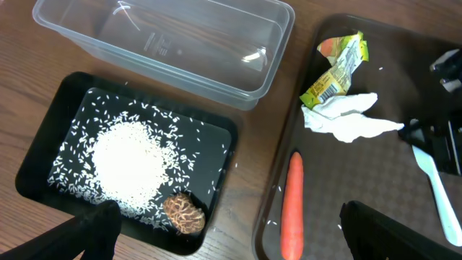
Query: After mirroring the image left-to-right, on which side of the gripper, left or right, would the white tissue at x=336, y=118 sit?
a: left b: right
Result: a
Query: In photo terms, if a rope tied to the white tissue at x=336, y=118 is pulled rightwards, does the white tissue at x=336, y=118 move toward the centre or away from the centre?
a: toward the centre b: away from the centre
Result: b
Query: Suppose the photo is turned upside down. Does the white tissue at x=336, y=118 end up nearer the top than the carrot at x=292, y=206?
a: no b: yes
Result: a
